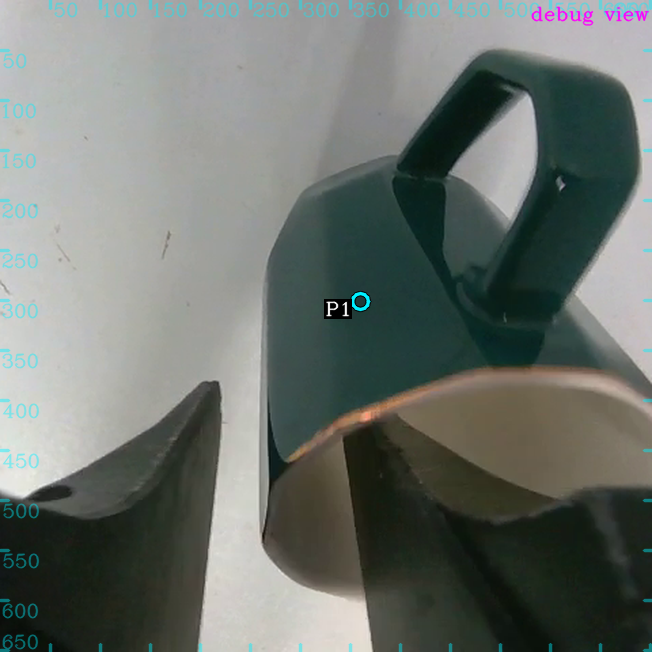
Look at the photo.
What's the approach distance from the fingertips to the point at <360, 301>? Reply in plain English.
8 mm from the fingertips.

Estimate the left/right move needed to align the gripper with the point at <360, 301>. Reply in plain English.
Roughly 20 mm to the right.

